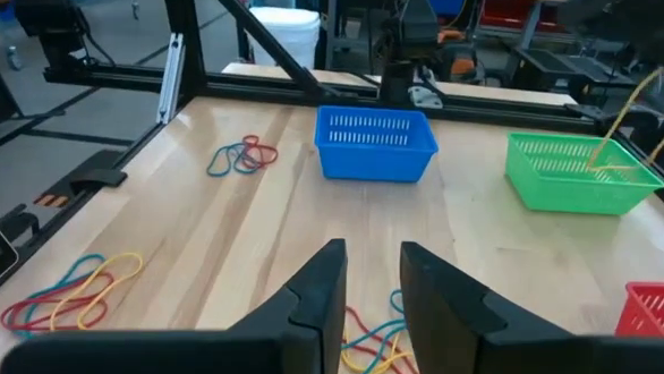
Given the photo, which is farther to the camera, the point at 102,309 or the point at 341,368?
the point at 102,309

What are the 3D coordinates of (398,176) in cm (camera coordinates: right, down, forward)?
(8.6, -1.4, 47.5)

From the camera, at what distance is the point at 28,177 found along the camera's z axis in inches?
71.98

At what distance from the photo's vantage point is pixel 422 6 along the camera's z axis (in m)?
0.549

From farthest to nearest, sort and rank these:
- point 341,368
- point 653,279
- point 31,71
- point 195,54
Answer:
point 31,71, point 195,54, point 653,279, point 341,368

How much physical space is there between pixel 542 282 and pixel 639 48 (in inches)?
9.12

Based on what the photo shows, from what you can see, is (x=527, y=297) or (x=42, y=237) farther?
(x=42, y=237)

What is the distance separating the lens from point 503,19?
133.96 inches

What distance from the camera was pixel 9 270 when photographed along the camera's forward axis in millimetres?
335

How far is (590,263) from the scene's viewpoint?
1.255ft

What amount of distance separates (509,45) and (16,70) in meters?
4.156

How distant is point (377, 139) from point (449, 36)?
1737 millimetres

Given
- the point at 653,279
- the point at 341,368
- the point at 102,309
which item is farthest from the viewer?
the point at 653,279

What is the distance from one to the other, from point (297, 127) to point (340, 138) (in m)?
0.085

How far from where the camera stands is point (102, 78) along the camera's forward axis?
676mm

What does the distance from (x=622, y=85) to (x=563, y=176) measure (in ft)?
6.251

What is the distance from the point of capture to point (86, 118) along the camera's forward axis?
2.331m

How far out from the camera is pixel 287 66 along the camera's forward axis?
2.026 ft

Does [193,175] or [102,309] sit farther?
[193,175]

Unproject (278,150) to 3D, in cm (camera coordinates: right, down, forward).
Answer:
(-7.7, -5.3, 53.6)

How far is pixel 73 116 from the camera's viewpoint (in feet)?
7.713

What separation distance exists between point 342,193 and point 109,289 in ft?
0.865

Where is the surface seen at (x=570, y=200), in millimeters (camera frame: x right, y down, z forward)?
(286, 16, 429)
